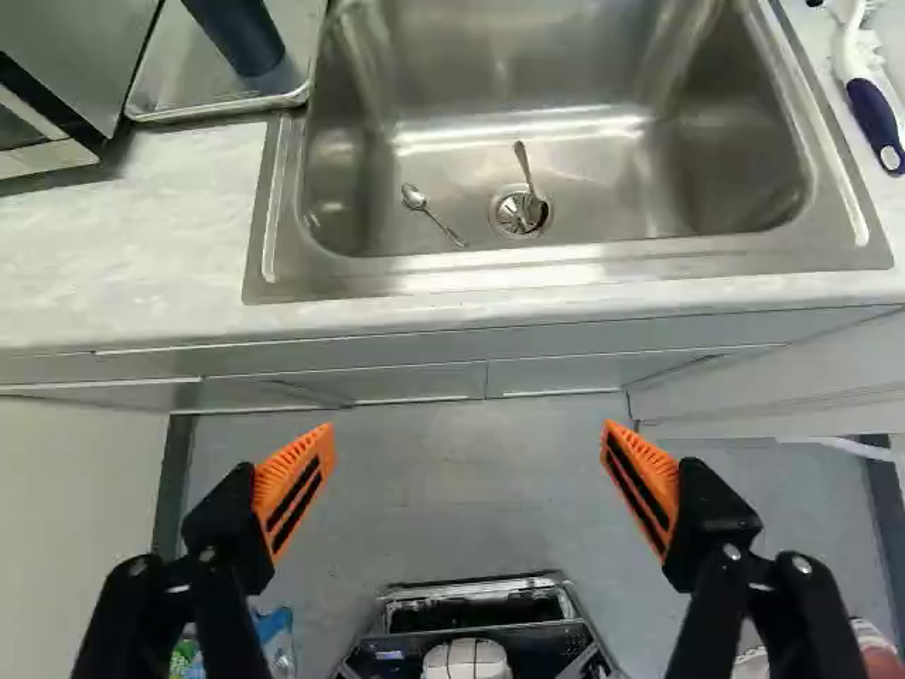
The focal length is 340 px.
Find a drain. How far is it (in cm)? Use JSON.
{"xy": [516, 218], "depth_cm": 58.7}
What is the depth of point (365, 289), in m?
0.337
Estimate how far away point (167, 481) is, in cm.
111.1
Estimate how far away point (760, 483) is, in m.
1.054
